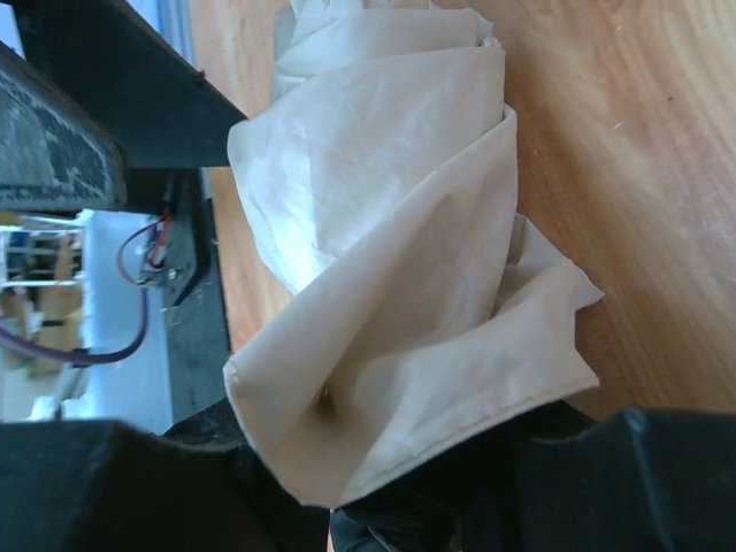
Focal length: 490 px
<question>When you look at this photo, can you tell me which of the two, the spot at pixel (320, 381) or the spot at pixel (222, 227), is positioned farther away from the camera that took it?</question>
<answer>The spot at pixel (222, 227).</answer>
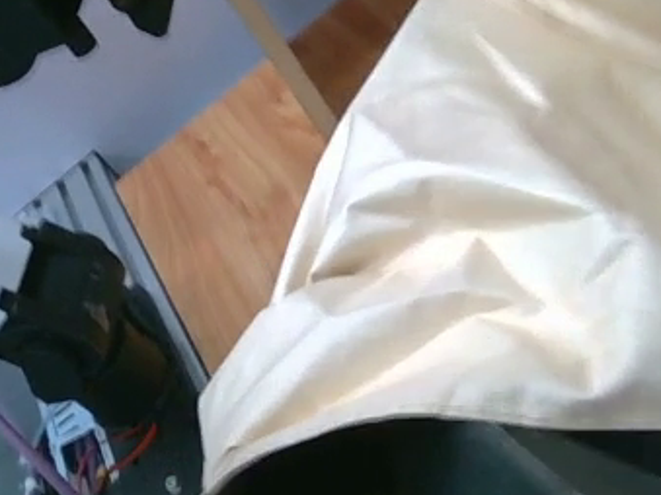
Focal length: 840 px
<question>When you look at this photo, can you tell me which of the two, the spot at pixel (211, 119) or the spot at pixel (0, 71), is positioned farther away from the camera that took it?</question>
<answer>The spot at pixel (211, 119).</answer>
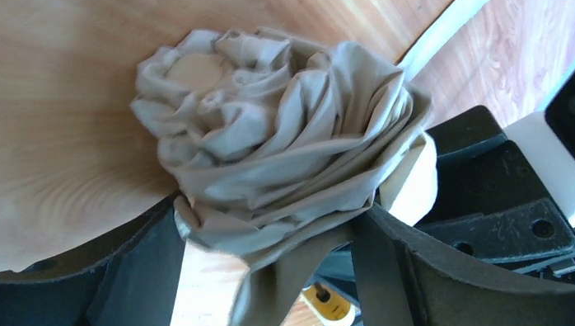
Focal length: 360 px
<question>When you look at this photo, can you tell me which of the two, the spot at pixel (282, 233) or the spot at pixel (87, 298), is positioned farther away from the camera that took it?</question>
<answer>The spot at pixel (282, 233).</answer>
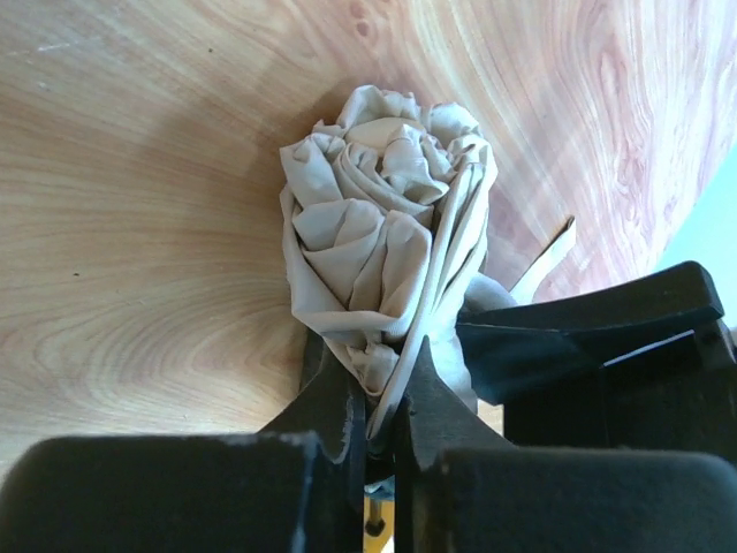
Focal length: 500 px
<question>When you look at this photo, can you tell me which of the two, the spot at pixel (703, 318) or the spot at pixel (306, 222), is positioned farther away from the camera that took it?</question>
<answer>The spot at pixel (703, 318).</answer>
